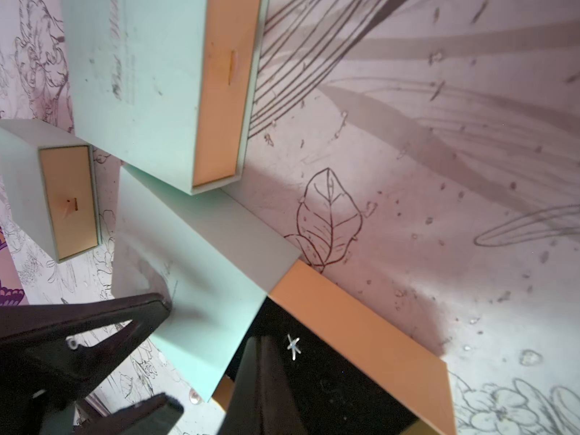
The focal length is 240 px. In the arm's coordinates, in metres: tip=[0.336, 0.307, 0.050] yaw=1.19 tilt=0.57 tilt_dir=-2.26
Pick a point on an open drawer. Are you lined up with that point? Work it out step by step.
Open drawer: at (351, 308)
Spot straight below the gripper: (282, 322)
Error right in the picture ~ 0.026 m
Error up in the picture ~ 0.010 m
Picture right, in the arm's axes = (cos(yaw), sin(yaw)) = (cos(1.19), sin(1.19)) = (0.372, 0.928)
Picture up, in the arm's axes = (-sin(yaw), cos(yaw)) = (-0.928, 0.372)
Move = error right * picture right + error up * picture up = 0.026 * (0.372, 0.928) + 0.010 * (-0.928, 0.372) = (0.000, 0.028) m
New position = tip + move = (0.336, 0.307) + (0.000, 0.028) = (0.336, 0.335) m
Distance to move = sqrt(0.000**2 + 0.028**2) = 0.028 m
Lined up (within 0.02 m)? 0.028 >= 0.02, so no
